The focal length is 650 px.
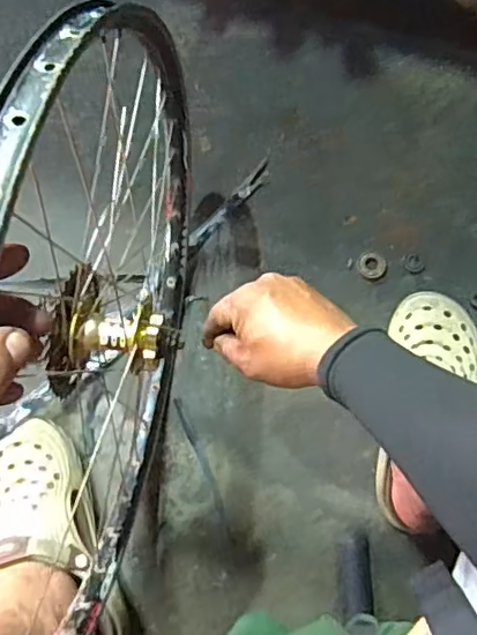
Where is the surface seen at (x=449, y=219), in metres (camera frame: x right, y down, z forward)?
(0.304, -0.141, 0.898)

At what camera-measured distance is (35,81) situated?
1.211 feet

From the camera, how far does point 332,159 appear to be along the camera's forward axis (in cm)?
90.2

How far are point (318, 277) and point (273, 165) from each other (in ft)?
0.568

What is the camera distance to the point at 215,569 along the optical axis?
0.841 metres

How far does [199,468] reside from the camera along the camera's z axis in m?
0.864

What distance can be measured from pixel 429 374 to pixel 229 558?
492 millimetres

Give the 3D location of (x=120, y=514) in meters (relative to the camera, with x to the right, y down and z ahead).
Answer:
(-0.129, 0.216, 0.763)

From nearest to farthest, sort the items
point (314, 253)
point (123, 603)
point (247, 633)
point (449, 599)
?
1. point (449, 599)
2. point (247, 633)
3. point (123, 603)
4. point (314, 253)

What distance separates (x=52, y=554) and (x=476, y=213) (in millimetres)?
691

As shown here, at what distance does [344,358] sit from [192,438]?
0.439 metres

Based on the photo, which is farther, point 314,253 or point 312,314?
point 314,253

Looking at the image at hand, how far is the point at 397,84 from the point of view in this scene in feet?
3.001

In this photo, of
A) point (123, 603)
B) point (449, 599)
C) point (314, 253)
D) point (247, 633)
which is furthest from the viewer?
point (314, 253)

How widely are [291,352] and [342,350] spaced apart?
4.0 cm

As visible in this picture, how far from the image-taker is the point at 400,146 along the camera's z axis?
906 millimetres

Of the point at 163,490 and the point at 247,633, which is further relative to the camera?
the point at 163,490

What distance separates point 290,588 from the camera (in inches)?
32.78

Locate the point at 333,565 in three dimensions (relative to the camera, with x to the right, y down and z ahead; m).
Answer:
(0.120, 0.303, 0.835)

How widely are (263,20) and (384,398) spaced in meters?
0.674

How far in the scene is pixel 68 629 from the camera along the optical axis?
0.627 m

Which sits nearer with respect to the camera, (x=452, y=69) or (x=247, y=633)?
(x=247, y=633)

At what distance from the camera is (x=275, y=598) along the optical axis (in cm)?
83.1
